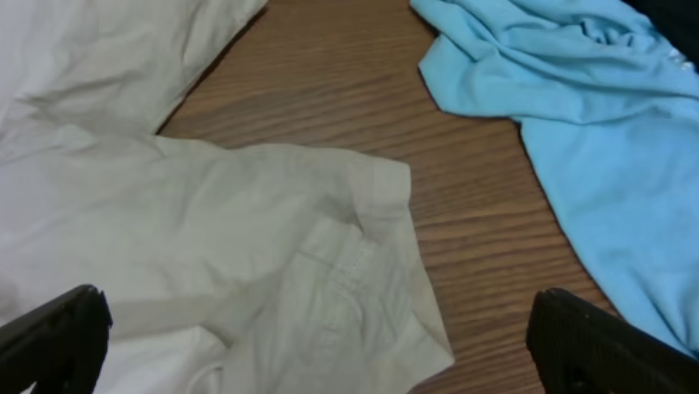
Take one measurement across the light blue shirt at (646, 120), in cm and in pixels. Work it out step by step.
True size ≈ 13.8 cm
Edges: (551, 204), (698, 75)
Size in pixels = sqrt((698 - 551)^2 + (204 - 75)^2) = 196 px
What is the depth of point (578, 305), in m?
0.081
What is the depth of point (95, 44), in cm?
35.9
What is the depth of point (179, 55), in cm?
35.9
